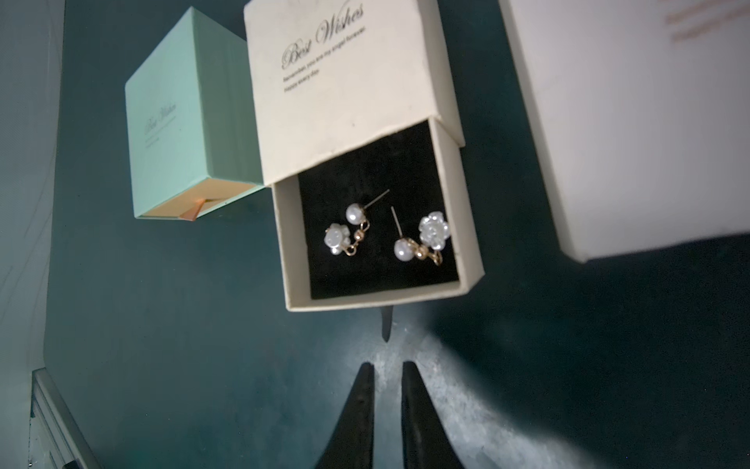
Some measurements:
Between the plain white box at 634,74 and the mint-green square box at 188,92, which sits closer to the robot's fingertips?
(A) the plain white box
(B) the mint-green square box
(A) the plain white box
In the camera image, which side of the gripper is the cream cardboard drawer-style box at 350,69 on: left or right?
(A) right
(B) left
(B) left
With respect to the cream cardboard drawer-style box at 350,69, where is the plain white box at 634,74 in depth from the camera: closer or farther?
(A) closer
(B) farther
(A) closer
